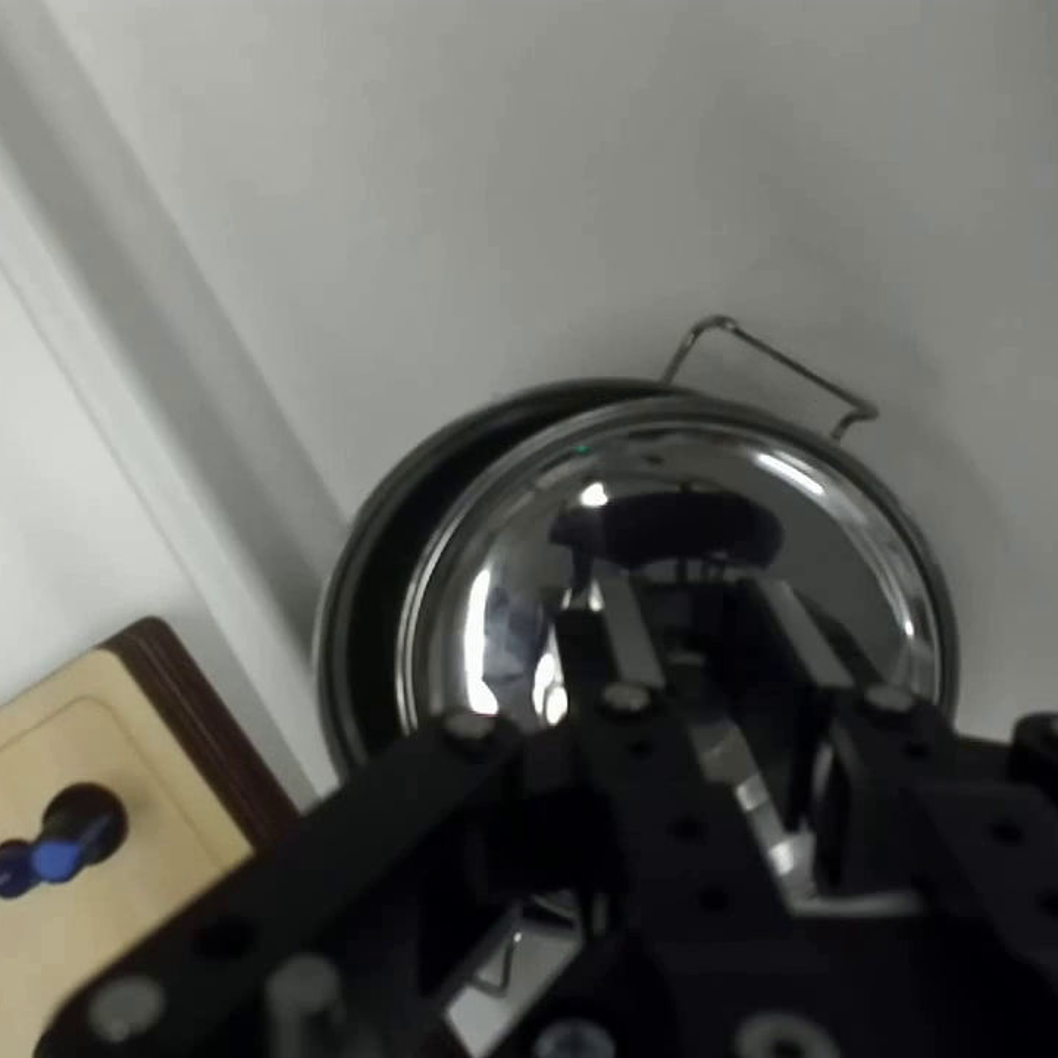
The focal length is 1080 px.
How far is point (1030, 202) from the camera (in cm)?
20.7
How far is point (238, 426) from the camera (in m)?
0.22
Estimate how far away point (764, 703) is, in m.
0.16
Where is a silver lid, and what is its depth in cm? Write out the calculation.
Position in the image: (673, 487)
Edge pixels: (415, 570), (923, 545)
Size in pixels = √((923 − 415)² + (570 − 545)²) = 509 px
Physical size ≈ 8.6 cm
Distance = focal length × physical size / size in pixels = 1080 × 8.6 / 509 = 18.2 cm
